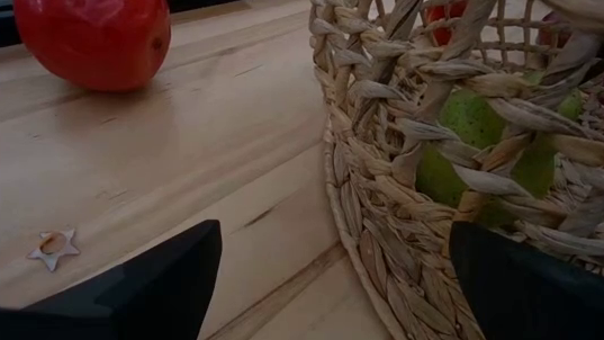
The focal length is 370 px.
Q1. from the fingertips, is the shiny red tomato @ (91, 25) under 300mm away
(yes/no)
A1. Yes.

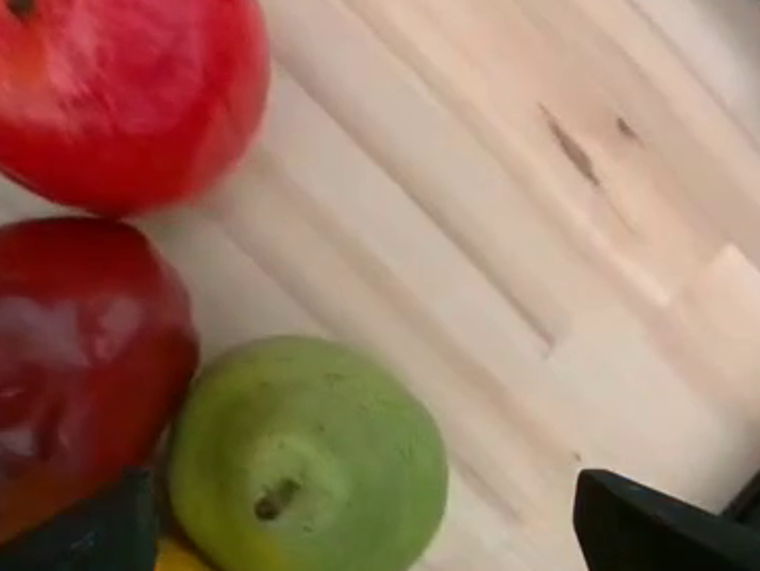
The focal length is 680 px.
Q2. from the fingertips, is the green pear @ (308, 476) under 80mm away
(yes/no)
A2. Yes.

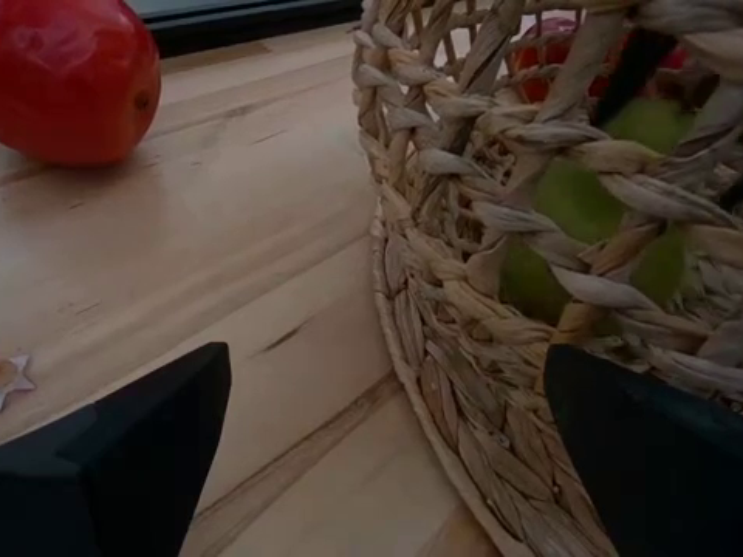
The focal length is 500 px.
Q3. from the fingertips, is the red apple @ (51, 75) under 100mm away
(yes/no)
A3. No.

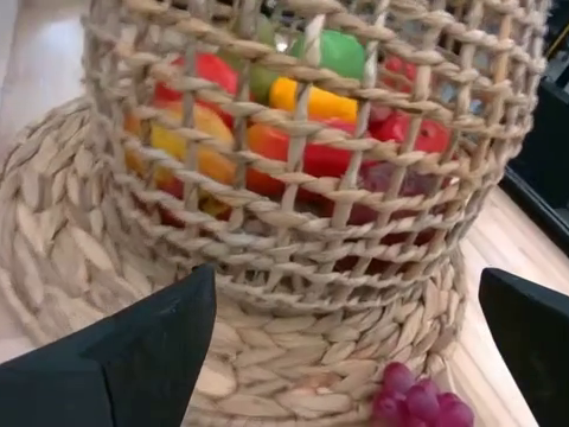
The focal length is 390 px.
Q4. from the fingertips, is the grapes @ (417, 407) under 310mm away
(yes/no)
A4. Yes.

